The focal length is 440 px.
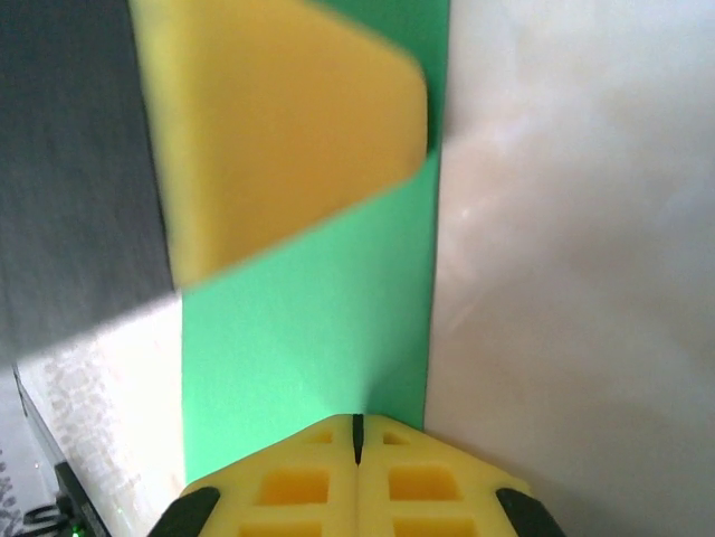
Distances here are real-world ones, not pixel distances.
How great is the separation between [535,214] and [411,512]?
4.4cm

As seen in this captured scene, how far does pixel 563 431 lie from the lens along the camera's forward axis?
6.5 centimetres

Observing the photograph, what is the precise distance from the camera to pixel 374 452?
7.4 cm

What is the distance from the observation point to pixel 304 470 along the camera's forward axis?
71 mm

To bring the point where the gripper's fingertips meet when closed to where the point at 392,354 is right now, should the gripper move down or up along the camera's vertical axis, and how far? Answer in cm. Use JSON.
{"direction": "up", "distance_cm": 2.0}

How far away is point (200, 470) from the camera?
166 mm

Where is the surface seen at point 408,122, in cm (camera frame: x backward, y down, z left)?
(-6.2, -2.1, -0.7)

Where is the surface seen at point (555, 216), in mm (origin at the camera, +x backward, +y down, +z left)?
(-58, -8, -26)

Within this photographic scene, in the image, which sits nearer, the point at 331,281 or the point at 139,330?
the point at 331,281

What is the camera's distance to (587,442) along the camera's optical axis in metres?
0.062

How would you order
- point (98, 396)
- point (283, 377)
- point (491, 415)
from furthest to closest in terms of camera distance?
1. point (98, 396)
2. point (283, 377)
3. point (491, 415)

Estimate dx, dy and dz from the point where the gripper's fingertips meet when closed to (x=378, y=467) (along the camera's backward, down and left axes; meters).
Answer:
(0.023, -0.004, -0.003)

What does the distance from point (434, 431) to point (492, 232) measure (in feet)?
0.131

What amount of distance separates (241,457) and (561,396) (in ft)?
0.359

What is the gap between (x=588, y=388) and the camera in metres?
0.061

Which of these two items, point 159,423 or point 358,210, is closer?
point 358,210

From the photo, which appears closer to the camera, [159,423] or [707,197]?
[707,197]

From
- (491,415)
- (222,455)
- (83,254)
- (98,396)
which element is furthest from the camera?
(98,396)

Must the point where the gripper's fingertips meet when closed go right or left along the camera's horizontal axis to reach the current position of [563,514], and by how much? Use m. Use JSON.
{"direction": "right", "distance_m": 0.031}

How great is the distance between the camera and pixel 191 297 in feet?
0.462

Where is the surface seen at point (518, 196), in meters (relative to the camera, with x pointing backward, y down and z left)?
(-0.061, -0.011, -0.023)

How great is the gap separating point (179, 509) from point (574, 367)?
0.058 metres

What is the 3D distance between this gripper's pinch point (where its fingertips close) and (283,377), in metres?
0.030

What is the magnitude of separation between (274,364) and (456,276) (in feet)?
0.207

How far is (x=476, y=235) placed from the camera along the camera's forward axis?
0.220ft

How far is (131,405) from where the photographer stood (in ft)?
0.724

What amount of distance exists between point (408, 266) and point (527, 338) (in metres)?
0.023
